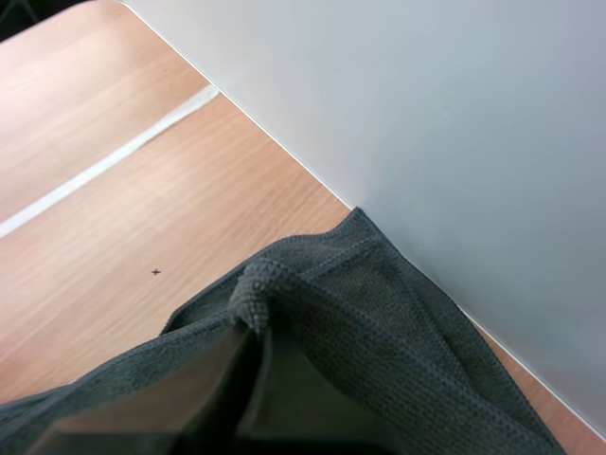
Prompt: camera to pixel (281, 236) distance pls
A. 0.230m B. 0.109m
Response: A

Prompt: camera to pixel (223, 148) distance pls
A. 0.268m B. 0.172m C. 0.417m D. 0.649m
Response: A

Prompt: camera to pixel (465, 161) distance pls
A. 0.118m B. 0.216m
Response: A

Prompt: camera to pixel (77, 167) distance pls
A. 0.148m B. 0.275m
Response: B

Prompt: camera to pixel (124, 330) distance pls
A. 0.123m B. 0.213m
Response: B

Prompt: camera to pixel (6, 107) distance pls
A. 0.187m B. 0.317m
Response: B

